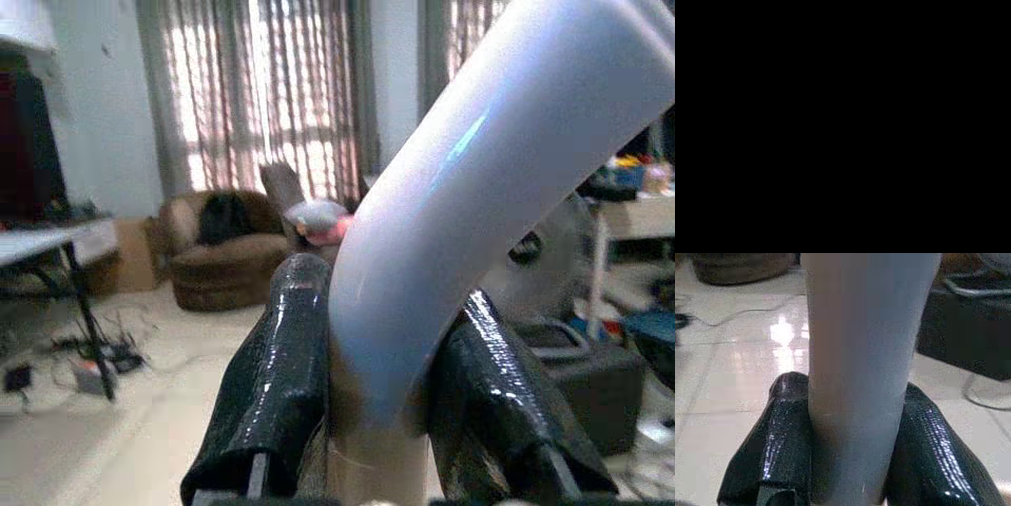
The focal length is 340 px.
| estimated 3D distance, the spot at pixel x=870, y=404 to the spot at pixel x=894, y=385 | 0.6 cm |
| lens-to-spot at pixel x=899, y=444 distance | 7.1 cm |
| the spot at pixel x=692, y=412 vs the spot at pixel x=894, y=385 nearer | the spot at pixel x=894, y=385 |
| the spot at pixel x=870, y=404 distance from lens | 6.3 cm |
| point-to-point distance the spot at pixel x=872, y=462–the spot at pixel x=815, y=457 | 1.2 cm |
